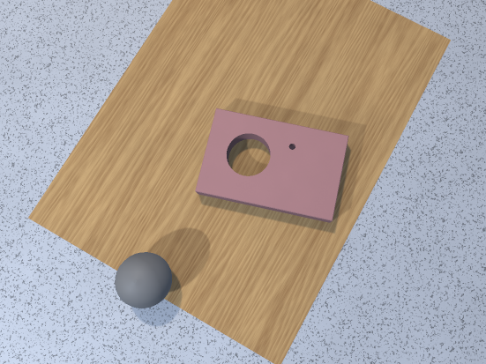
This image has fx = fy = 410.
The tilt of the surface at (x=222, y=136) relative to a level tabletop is 0 degrees.
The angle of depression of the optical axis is 79 degrees.
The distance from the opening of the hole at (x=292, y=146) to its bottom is 6 millimetres.
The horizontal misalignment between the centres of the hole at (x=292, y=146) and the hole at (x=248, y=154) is 33 millimetres.
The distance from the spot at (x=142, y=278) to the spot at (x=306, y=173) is 134 millimetres.
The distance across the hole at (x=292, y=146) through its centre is 5 millimetres.
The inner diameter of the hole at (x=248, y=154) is 33 millimetres.
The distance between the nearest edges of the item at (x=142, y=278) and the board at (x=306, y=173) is 52 millimetres.
